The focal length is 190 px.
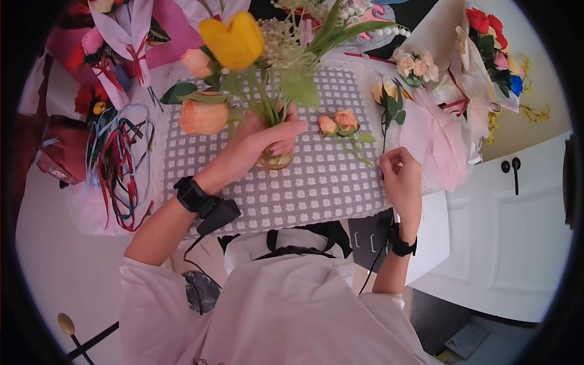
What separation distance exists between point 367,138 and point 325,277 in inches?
13.89

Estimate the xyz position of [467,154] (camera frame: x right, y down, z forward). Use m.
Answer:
(0.579, -0.092, 0.405)

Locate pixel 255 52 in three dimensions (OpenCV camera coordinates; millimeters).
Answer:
(-25, -87, 102)

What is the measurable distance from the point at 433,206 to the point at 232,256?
925 millimetres

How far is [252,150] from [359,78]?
34.5cm

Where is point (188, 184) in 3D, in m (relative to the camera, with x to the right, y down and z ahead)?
(-0.137, 0.003, 0.218)

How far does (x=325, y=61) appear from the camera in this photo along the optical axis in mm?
375

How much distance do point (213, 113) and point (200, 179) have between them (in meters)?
0.113

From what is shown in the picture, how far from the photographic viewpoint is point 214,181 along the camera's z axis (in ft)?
0.735

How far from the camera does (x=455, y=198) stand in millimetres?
686

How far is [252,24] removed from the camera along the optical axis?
8.4 cm

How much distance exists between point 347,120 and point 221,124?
22.8 centimetres

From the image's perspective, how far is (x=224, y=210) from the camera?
0.244 metres

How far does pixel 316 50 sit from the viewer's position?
139 mm

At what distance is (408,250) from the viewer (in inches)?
11.24

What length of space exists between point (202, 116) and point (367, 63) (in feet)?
1.506

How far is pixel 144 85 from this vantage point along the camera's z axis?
235 mm

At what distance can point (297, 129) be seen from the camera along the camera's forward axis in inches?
8.19
